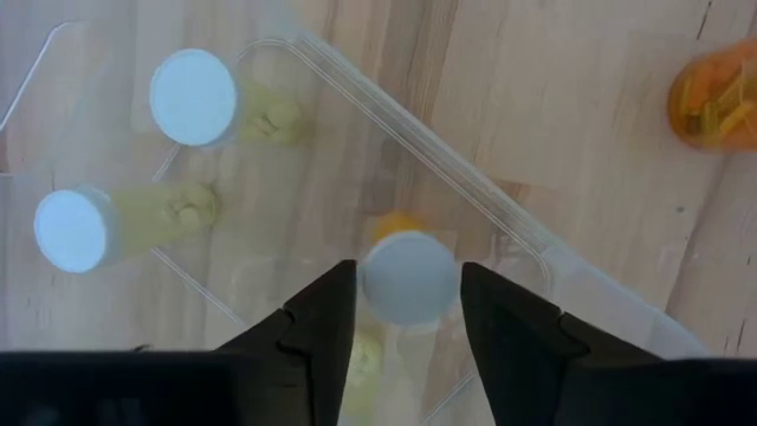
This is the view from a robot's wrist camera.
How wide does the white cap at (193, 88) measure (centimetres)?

About 2.6 centimetres.

